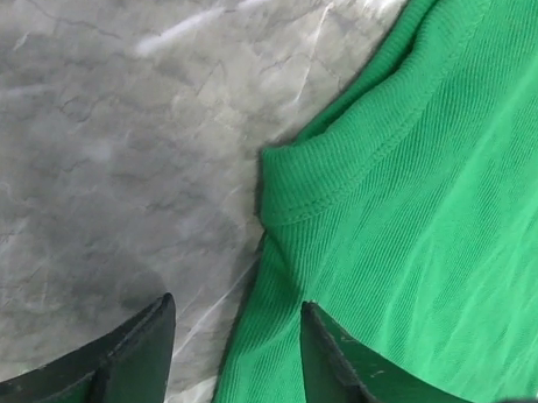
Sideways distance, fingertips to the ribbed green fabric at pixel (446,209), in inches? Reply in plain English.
The TCP must translate sideways to align with the ribbed green fabric at pixel (446,209), by 3 in right.
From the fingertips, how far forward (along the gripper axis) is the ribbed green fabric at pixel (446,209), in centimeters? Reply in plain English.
The along-axis distance from the fingertips to the ribbed green fabric at pixel (446,209) works out to 6 cm.
